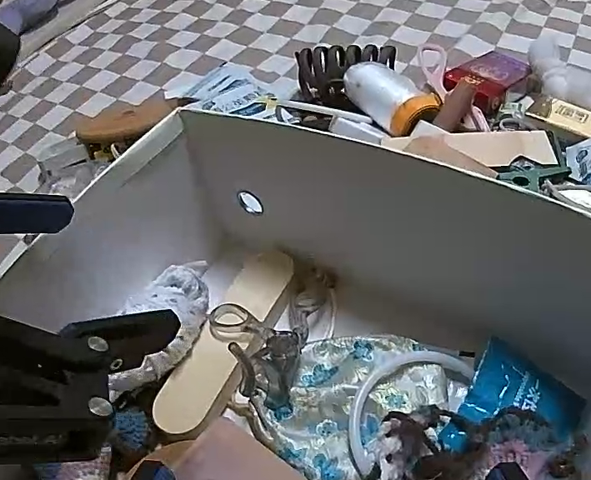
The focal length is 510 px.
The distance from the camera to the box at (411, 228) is 23.9cm.
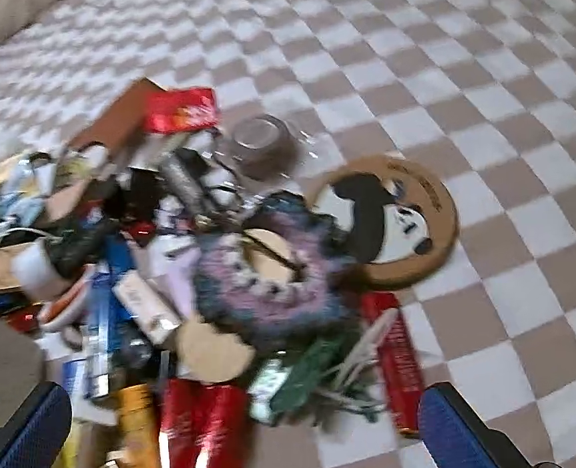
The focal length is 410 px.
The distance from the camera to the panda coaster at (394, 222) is 24.1cm.
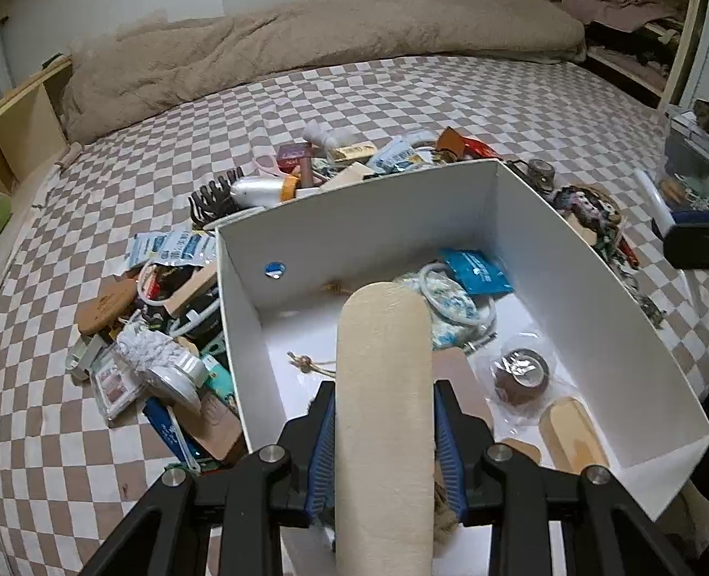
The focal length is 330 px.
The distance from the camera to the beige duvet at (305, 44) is 75.7cm.
